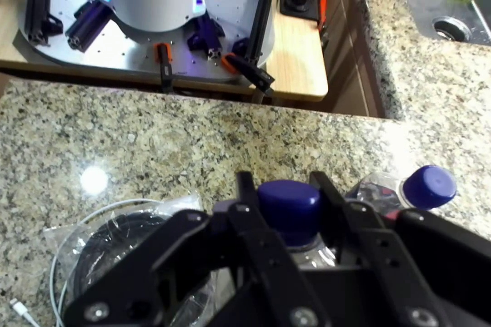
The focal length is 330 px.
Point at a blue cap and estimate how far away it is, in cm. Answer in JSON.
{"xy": [430, 184], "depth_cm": 23.8}
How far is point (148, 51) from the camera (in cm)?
58.0
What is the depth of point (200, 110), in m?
0.47
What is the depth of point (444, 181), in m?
0.24
